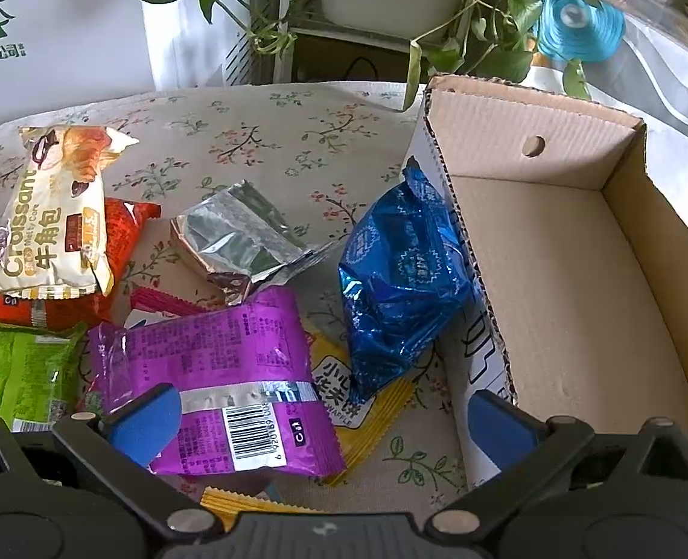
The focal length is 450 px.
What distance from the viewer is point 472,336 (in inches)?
7.97

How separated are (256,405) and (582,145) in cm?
29.3

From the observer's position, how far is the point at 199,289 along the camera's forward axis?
0.251 meters

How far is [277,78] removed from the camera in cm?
59.3

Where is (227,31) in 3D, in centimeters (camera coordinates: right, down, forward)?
(-14.0, -30.7, 48.0)

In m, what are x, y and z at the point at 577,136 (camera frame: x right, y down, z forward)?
(0.175, -0.106, 0.290)

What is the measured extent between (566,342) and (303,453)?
0.585ft

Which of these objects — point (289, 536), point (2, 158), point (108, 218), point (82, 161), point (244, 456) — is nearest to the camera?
point (289, 536)

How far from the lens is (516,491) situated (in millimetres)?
62

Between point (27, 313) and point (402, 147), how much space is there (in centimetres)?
29.8

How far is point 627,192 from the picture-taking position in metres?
0.308

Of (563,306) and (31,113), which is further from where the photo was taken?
(31,113)

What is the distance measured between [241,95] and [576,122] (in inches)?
11.09

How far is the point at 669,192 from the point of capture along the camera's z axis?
48.5 centimetres

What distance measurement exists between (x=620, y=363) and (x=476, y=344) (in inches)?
5.34

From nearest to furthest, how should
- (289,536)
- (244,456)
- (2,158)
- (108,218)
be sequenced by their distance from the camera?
(289,536), (244,456), (108,218), (2,158)

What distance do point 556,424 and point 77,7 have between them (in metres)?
0.434

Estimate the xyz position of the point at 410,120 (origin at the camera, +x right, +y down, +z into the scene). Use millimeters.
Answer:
(60, -142, 381)

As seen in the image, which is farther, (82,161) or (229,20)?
(229,20)

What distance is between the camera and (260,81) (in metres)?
0.631

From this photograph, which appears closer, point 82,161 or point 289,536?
point 289,536

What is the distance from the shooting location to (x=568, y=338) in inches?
10.08

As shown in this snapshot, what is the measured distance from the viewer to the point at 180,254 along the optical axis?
0.842 ft
